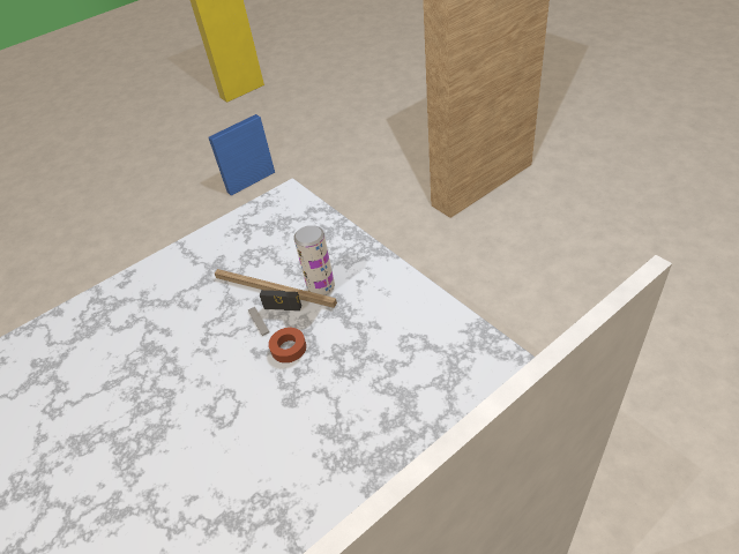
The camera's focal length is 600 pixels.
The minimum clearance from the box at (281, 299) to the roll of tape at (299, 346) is 0.053 m.
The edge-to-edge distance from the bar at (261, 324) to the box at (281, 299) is 0.012 m.
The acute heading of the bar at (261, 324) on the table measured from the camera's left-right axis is 61°.
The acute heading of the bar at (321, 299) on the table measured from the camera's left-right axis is 23°.
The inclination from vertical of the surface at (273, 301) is 1°.
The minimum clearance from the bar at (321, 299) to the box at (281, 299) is 0.013 m.
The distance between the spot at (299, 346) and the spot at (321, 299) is 0.113 m.
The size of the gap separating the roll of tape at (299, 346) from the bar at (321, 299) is 0.077 m.
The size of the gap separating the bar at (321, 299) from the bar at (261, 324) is 0.044 m.
